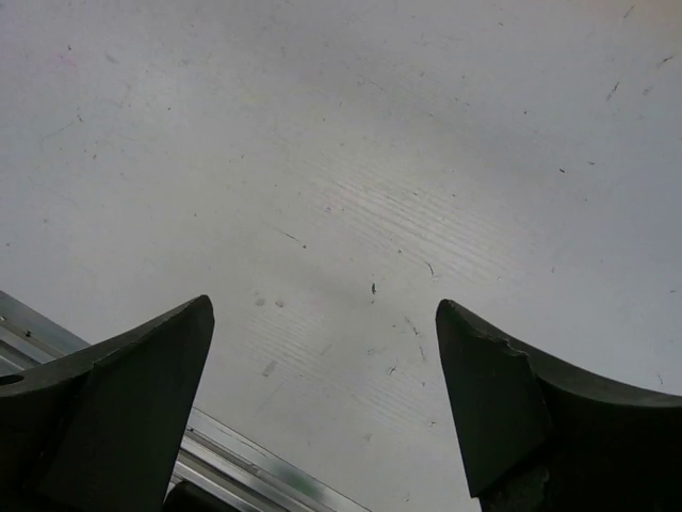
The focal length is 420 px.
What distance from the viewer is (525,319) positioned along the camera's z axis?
31.2 cm

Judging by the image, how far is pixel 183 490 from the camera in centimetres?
32.9

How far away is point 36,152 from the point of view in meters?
0.33

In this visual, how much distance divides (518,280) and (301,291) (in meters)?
0.17

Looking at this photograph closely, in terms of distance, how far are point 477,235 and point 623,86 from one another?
153 millimetres

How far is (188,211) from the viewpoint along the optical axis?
0.33 meters

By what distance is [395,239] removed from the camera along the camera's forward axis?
1.042 ft

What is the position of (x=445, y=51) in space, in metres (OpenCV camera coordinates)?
(0.079, -0.159, 0.314)

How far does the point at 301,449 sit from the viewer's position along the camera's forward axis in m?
0.32

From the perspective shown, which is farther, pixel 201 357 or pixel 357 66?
pixel 357 66

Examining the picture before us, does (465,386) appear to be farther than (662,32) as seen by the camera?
No

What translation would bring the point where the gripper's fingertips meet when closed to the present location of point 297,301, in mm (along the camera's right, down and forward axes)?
(-27, 13, 173)

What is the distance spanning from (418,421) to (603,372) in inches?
5.65

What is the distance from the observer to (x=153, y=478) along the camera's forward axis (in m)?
0.10

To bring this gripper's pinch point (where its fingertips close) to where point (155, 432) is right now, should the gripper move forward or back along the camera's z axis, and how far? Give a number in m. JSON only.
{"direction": "back", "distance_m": 0.046}

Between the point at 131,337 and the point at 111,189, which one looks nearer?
the point at 131,337

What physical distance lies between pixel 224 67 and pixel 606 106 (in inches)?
11.48

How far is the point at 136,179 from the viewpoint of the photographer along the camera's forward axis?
12.97 inches

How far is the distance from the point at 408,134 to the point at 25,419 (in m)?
0.30

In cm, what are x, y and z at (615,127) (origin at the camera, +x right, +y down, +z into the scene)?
(20.4, -10.0, 30.6)

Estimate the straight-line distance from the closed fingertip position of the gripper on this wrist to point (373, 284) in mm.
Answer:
172

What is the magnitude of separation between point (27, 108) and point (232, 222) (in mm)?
195

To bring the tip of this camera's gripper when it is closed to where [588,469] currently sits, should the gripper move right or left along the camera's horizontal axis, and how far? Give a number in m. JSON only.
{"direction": "right", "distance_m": 0.043}

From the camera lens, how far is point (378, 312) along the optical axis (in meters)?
0.32

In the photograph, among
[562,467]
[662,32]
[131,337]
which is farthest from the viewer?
[662,32]

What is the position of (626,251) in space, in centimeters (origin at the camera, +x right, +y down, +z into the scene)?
(21.2, -0.8, 30.7)

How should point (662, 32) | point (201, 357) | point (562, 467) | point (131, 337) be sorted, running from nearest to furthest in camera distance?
point (562, 467) → point (131, 337) → point (201, 357) → point (662, 32)
